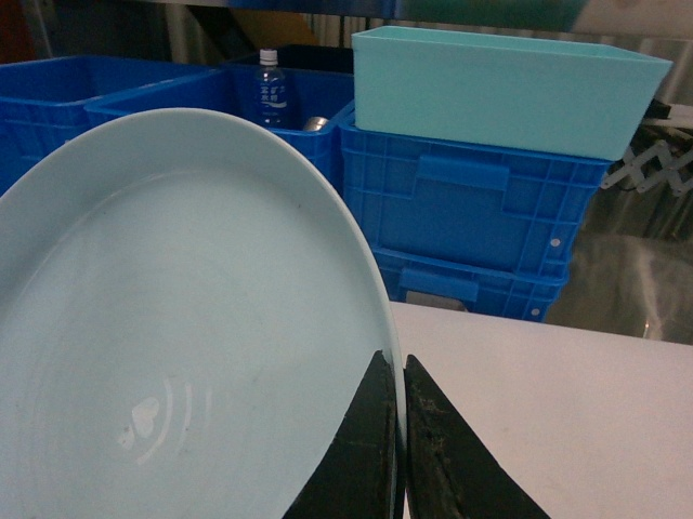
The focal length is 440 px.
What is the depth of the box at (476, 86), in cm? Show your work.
True size: about 30.3 cm
Opposite edges: (354, 71), (646, 107)
Apparent size = sqrt((646 - 354)^2 + (107 - 71)^2) = 294 px
Distance = focal length * true size / apparent size = 440 * 30.3 / 294 = 45.3 cm
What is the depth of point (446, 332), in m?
0.533
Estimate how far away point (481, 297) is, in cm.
59.0
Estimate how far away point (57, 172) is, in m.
0.140
